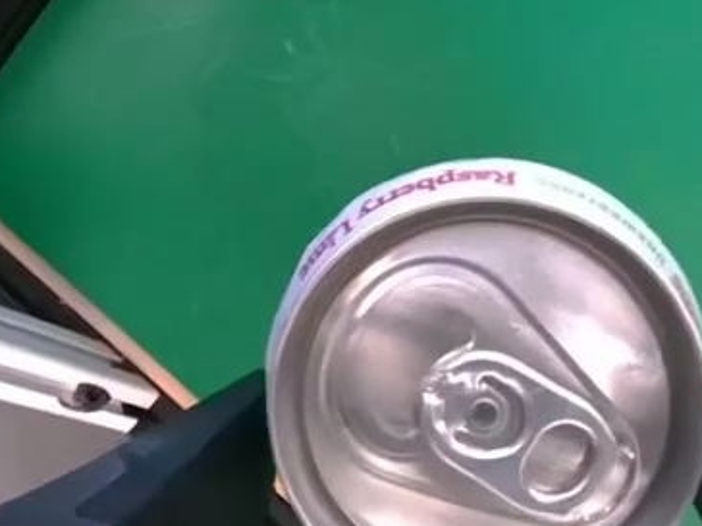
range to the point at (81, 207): 23 centimeters
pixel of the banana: no banana visible
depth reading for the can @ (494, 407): 9 centimeters
